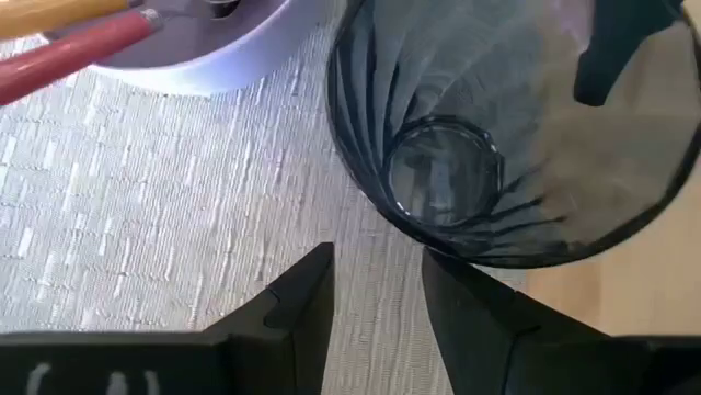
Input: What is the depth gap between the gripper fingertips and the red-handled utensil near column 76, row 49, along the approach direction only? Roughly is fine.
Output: Around 4 centimetres
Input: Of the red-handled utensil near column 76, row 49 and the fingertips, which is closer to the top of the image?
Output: The red-handled utensil near column 76, row 49
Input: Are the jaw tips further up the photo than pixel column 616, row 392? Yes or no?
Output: Yes
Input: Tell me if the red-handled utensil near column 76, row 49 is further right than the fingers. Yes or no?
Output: No
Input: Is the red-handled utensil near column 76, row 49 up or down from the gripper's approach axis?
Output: Up
